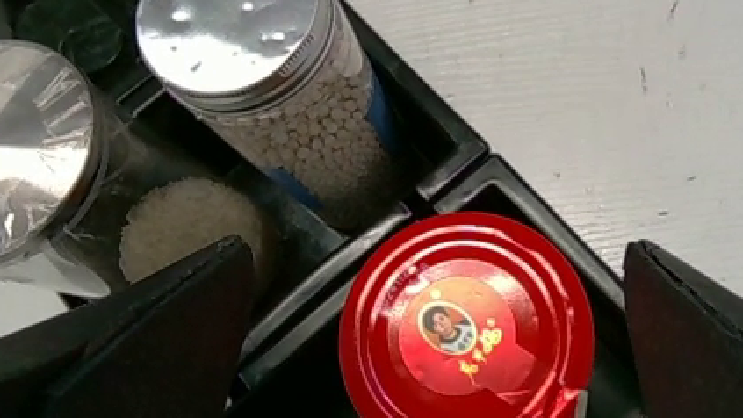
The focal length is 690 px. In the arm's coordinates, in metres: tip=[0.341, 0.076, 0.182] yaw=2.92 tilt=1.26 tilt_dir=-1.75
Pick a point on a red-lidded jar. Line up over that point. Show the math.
Red-lidded jar: pixel (466, 341)
Going straight down, the gripper lands at: (457, 286)
Error right in the image ~ 0.003 m
Error up in the image ~ -0.014 m
Image right, in the arm's axes = (cos(yaw), sin(yaw)) = (cos(2.92), sin(2.92)) = (-0.976, 0.220)
Image up, in the arm's axes = (-sin(yaw), cos(yaw)) = (-0.220, -0.976)
Move = error right * image right + error up * image up = 0.003 * (-0.976, 0.220) + (-0.014) * (-0.220, -0.976) = (0.000, 0.014) m
Target = tip + move = (0.341, 0.076) + (0.000, 0.014) = (0.341, 0.090) m
Length of the move = sqrt(0.000**2 + 0.014**2) = 0.014 m
Lined up before moving (within 0.02 m)? 0.014 < 0.02, so yes
